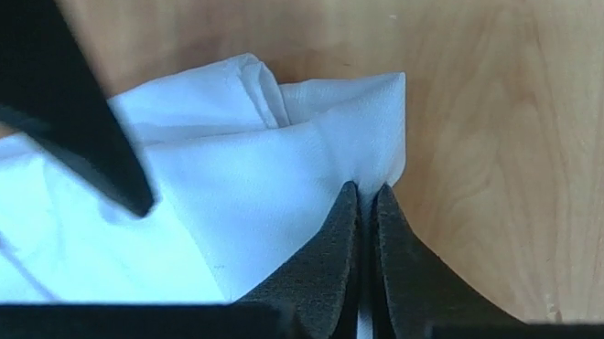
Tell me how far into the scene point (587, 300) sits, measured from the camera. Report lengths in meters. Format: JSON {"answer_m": 0.169}
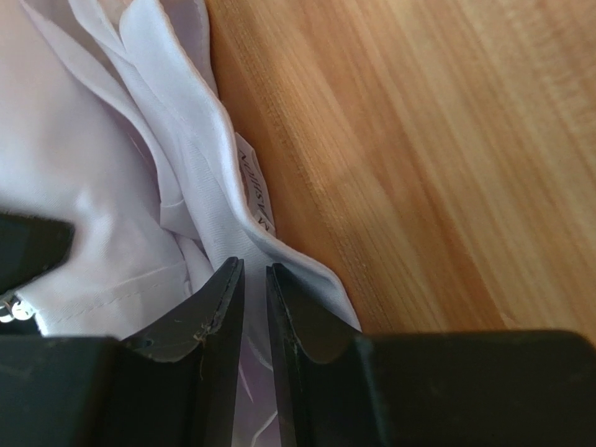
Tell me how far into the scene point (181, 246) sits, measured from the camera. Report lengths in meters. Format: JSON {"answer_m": 0.146}
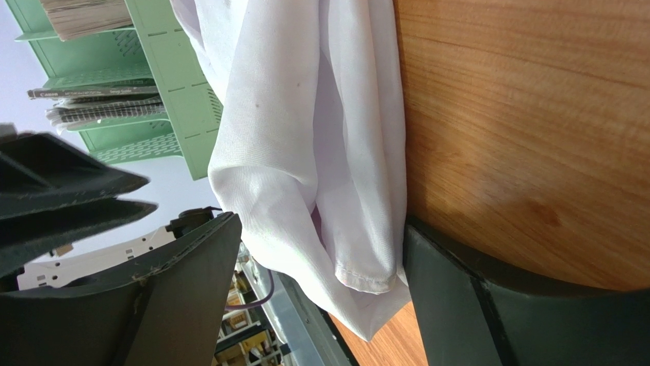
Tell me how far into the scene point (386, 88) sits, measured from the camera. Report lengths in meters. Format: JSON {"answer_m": 0.121}
